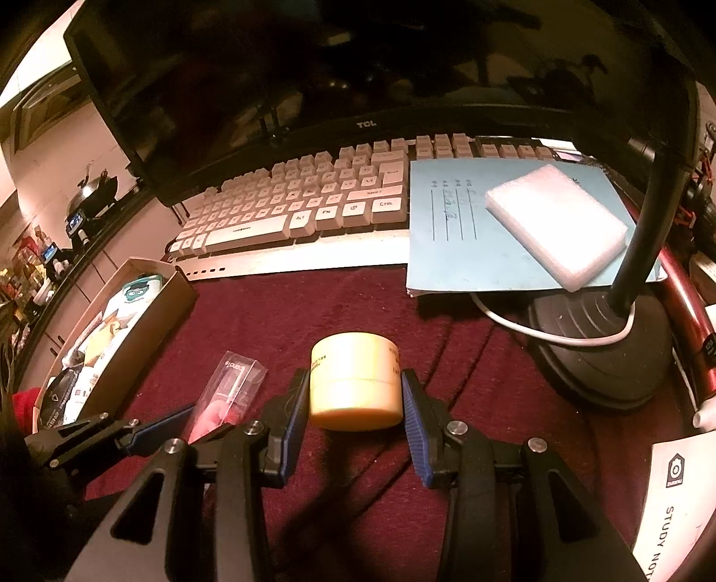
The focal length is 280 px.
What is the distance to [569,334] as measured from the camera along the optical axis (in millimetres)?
103

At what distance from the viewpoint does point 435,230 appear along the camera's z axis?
6.23 inches

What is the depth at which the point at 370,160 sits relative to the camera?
0.808 ft

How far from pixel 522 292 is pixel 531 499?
0.115 metres

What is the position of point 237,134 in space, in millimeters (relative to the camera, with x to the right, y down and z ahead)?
(-138, -199, 259)

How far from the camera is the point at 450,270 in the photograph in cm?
14.3

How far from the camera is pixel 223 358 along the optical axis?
0.174 metres

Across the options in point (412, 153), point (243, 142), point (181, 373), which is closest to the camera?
point (181, 373)

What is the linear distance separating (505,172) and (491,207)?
4.7 cm

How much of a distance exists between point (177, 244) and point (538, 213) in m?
0.356

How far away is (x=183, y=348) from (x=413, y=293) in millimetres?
187

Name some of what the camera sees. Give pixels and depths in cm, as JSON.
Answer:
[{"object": "white foam block", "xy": [559, 228], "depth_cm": 11.9}, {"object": "pale yellow round jar", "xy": [355, 384], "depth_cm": 10.1}, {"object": "blue folder", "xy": [447, 241], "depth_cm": 15.2}]

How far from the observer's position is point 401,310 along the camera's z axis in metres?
0.164

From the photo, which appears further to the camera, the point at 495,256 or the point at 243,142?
the point at 243,142

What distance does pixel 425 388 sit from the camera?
12.8 cm

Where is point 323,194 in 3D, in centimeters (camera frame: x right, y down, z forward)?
(-2.8, -9.7, 23.2)

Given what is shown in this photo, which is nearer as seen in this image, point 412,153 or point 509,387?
point 509,387

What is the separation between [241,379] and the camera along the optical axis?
5.87 inches
